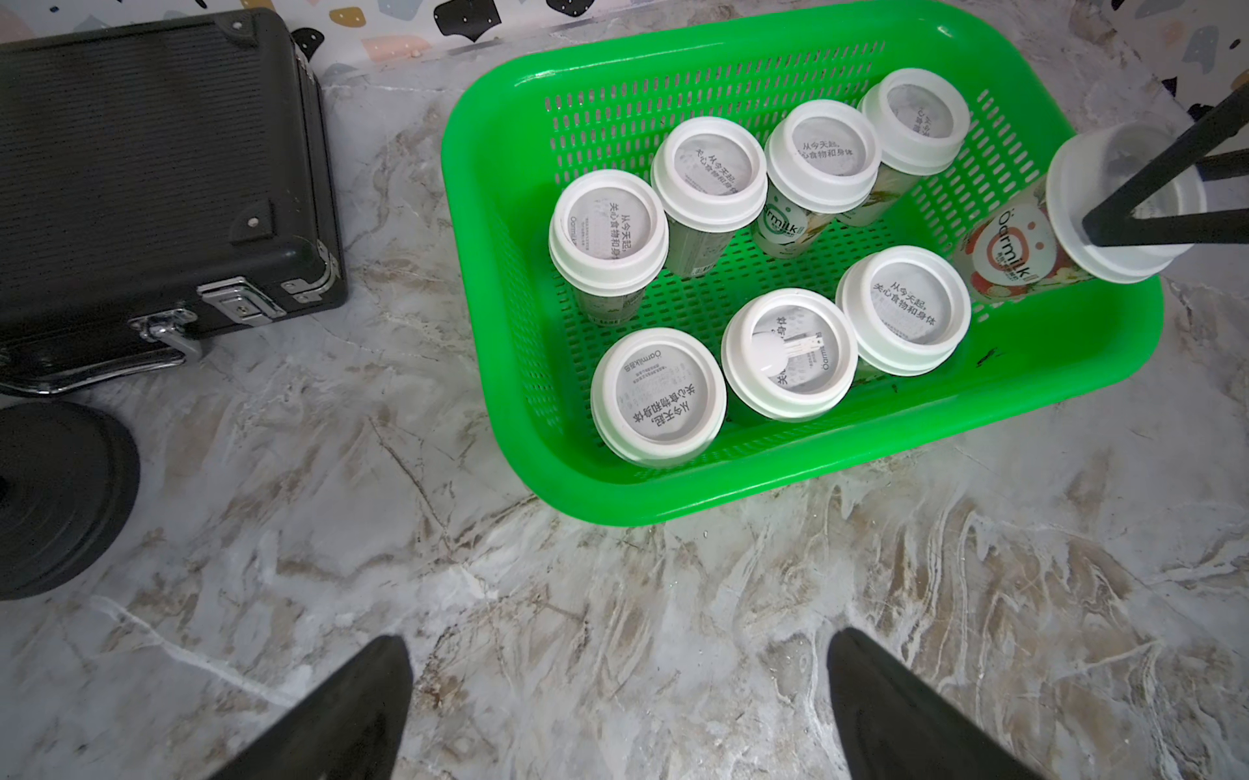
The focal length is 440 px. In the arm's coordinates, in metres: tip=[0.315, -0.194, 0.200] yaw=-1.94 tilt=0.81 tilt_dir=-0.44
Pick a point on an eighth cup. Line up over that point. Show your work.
Eighth cup: pixel (1006, 255)
Spot straight below the gripper: (596, 596)
Offset right in the image ≈ 0.224 m
Offset up in the image ≈ 0.167 m
Image right, in the arm's axes = (cos(yaw), sin(yaw)) = (cos(-1.94), sin(-1.94)) = (-0.361, -0.933)
Image up, in the arm's axes = (-sin(yaw), cos(yaw)) = (0.933, -0.361)
Move = offset right × image right + offset up × image up = 0.224 × (-0.361, -0.933) + 0.167 × (0.933, -0.361) = (0.075, -0.269) m
Goal = tip + move = (0.315, -0.194) + (0.075, -0.269) = (0.390, -0.463) m
Distance to move = √(0.075² + (-0.269)²) = 0.279 m
Lined up before moving (within 0.02 m)? 0.279 ≥ 0.02, so no
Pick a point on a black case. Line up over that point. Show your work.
Black case: pixel (134, 170)
Spot straight below the gripper: (596, 596)
Offset right in the image ≈ -0.289 m
Offset up in the image ≈ 0.235 m
Image right, in the arm's axes = (cos(yaw), sin(yaw)) = (cos(-1.94), sin(-1.94)) = (-0.361, -0.933)
Image up, in the arm's axes = (-sin(yaw), cos(yaw)) = (0.933, -0.361)
Move = offset right × image right + offset up × image up = -0.289 × (-0.361, -0.933) + 0.235 × (0.933, -0.361) = (0.324, 0.185) m
Goal = tip + move = (0.315, -0.194) + (0.324, 0.185) = (0.639, -0.009) m
Distance to move = √(0.324² + 0.185²) = 0.373 m
Lined up before moving (within 0.02 m)? 0.373 ≥ 0.02, so no
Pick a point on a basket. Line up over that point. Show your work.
Basket: pixel (811, 466)
Spot straight below the gripper: (596, 596)
Offset right in the image ≈ 0.096 m
Offset up in the image ≈ 0.056 m
Image right, in the arm's axes = (cos(yaw), sin(yaw)) = (cos(-1.94), sin(-1.94)) = (-0.361, -0.933)
Image up, in the arm's axes = (-sin(yaw), cos(yaw)) = (0.933, -0.361)
Move = offset right × image right + offset up × image up = 0.096 × (-0.361, -0.933) + 0.056 × (0.933, -0.361) = (0.018, -0.110) m
Goal = tip + move = (0.315, -0.194) + (0.018, -0.110) = (0.333, -0.304) m
Distance to move = √(0.018² + (-0.110)²) = 0.111 m
Lined up before moving (within 0.02 m)? 0.111 ≥ 0.02, so no
